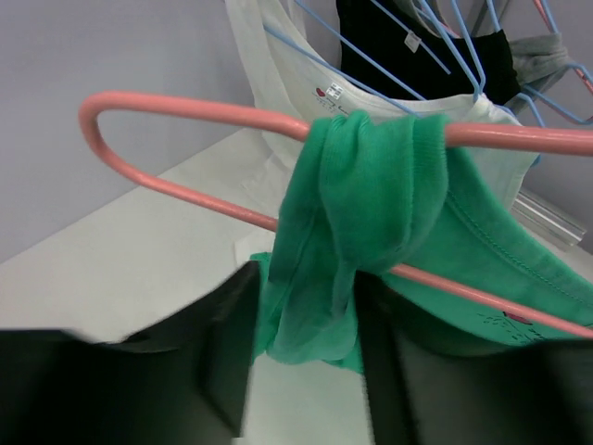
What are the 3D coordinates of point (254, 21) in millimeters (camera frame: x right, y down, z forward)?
(-52, -223, 398)

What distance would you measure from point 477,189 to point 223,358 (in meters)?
0.10

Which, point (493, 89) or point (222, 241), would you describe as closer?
point (493, 89)

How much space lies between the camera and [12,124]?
18.39 inches

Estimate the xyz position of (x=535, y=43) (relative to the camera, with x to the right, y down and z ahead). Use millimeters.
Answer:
(221, -170, 338)

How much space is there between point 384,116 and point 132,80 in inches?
15.29

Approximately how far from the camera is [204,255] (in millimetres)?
602

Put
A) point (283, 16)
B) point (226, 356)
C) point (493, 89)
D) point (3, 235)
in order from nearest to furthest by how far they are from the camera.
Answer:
1. point (226, 356)
2. point (493, 89)
3. point (283, 16)
4. point (3, 235)

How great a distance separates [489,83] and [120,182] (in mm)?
591

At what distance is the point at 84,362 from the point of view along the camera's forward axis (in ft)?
0.14

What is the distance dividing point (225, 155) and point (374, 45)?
1.187 ft

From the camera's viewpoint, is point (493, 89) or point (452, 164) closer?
point (452, 164)

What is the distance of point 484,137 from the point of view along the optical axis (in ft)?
0.32

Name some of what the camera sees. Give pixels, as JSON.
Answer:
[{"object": "pink hanger", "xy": [185, 111]}]

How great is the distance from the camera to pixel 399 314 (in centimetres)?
8.9

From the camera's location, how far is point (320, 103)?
44.2 cm

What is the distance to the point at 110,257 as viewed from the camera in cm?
59.8

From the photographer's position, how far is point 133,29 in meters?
0.49
